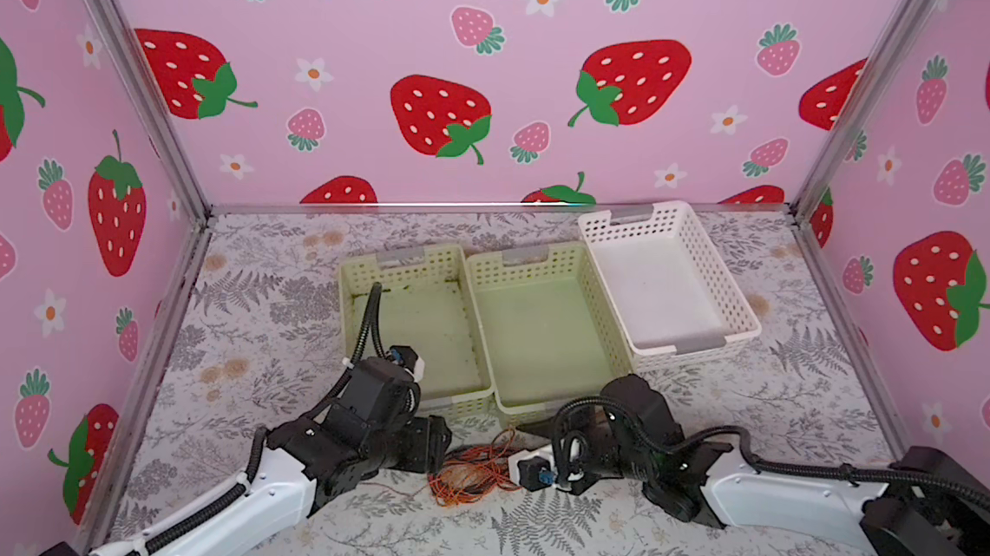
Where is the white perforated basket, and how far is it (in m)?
(660, 285), 1.128 m
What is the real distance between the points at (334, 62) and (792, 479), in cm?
87.4
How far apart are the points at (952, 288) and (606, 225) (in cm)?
50.9
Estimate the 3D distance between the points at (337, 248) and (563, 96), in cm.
49.1
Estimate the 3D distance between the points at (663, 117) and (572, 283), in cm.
33.4
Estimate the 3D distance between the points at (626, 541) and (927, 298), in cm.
57.3
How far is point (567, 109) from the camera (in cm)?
110.5
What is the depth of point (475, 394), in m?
0.893
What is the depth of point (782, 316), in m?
1.079
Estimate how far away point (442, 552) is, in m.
0.838
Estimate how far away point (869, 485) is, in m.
0.496
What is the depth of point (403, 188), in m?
1.247
